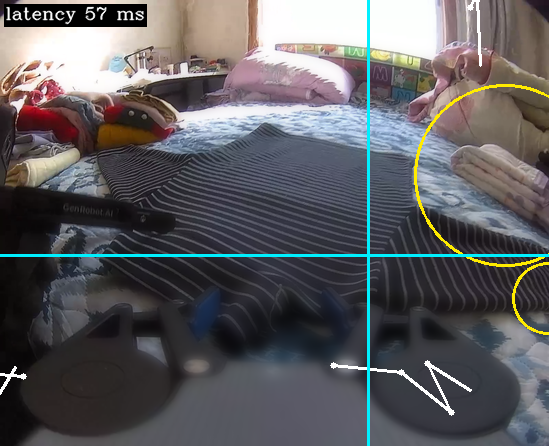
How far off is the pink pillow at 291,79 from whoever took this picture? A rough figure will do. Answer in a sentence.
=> I'd say 44 inches.
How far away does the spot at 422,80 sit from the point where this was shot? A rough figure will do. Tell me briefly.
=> Estimated at 49 inches.
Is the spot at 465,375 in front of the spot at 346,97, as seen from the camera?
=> Yes
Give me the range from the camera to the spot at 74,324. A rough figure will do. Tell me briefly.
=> Roughly 6 inches.
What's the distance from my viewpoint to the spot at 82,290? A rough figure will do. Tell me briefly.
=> Somewhere near 7 inches.
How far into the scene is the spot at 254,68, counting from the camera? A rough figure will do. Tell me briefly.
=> Roughly 45 inches from the viewpoint.
